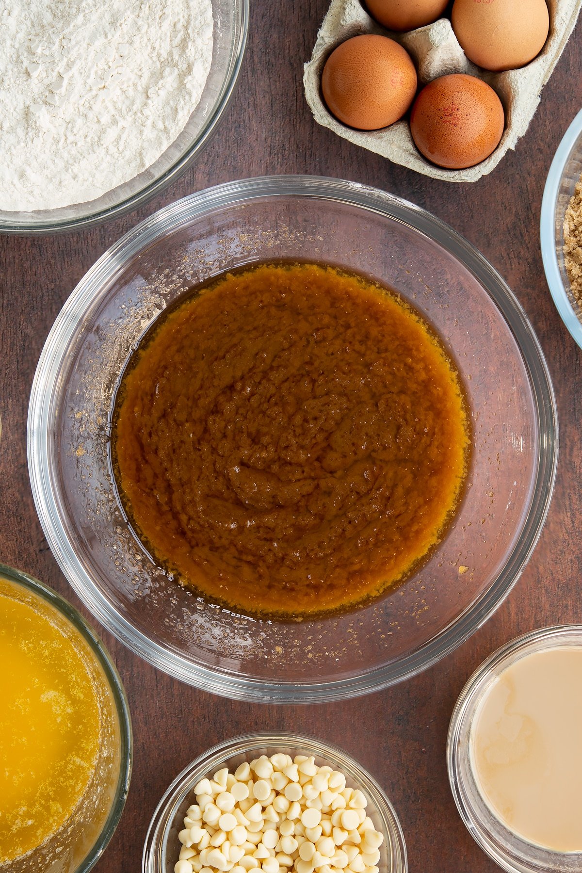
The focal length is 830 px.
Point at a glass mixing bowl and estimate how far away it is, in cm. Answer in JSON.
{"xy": [464, 333], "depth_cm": 41.9}
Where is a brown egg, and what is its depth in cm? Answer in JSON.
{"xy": [368, 82], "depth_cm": 36.9}
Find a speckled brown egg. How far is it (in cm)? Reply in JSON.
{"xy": [457, 121], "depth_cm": 36.9}
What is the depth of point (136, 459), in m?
0.414
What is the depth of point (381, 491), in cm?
40.4
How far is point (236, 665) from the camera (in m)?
0.418
